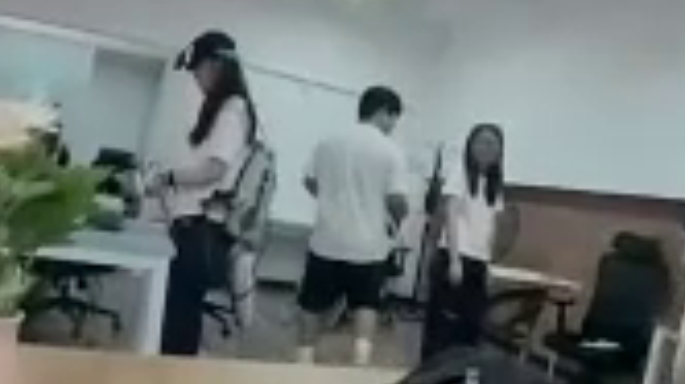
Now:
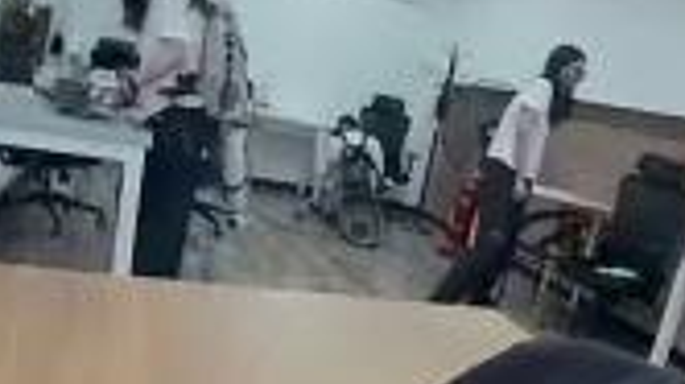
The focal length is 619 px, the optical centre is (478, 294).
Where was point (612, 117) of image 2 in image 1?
[583, 201]
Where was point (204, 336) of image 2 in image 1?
out of view
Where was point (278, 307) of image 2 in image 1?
[307, 375]
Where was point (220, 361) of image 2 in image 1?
out of view
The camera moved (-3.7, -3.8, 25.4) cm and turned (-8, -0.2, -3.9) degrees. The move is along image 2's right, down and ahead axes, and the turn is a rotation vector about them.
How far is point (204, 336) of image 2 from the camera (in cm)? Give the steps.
In image 1: out of view, so can't triangulate
Estimated depth ≈ 55.7 cm
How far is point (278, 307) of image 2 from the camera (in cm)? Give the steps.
In image 1: (307, 375)
Lens distortion: small
Without the rotation = (307, 375) rotated by (8, 0.2, 3.9) degrees = (308, 277)
Disparity in x = 308 - 278 = 30 px
Pixels from centre = 308 - 478 = -170 px
Depth = (focal length · move right - pixels from centre · move ahead) / disparity = (619 · (-3.7) - (-170) · 25.4) / 30 = (-2290.3 - (-4318)) / 30 = 2027.7 / 30 = 67.6 cm
